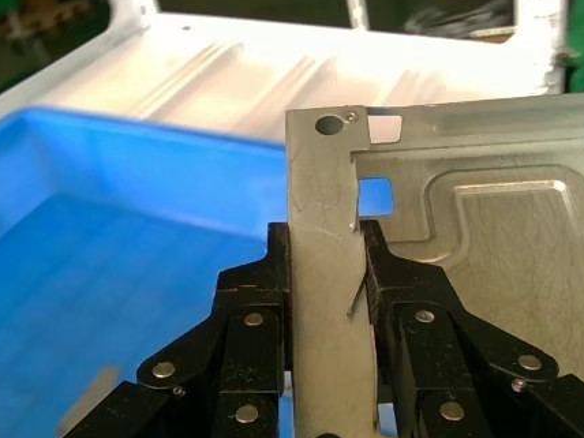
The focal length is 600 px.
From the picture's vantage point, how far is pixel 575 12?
156.6 centimetres

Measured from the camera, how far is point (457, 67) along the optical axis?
1.899 ft

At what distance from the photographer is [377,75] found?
1.918 ft

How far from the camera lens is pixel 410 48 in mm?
606

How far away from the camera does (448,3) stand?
202.4 centimetres
